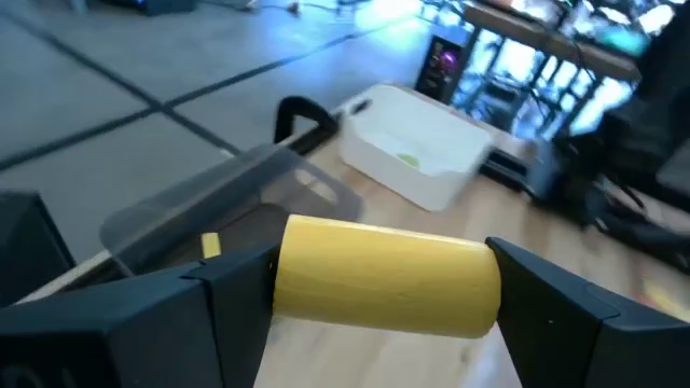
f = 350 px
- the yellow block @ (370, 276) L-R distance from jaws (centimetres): left: 0.4
